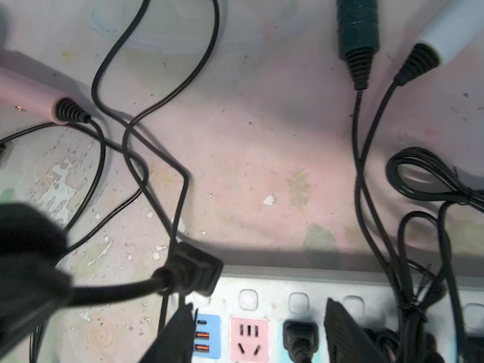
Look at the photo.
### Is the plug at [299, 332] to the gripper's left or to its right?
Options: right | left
right

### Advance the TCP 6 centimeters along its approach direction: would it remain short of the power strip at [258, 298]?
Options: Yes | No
Yes

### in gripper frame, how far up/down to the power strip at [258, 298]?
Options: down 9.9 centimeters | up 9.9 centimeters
down 9.9 centimeters

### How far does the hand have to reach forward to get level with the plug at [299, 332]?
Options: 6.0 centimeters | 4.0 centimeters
6.0 centimeters

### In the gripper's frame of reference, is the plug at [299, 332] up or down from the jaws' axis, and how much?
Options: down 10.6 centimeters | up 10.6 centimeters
down 10.6 centimeters

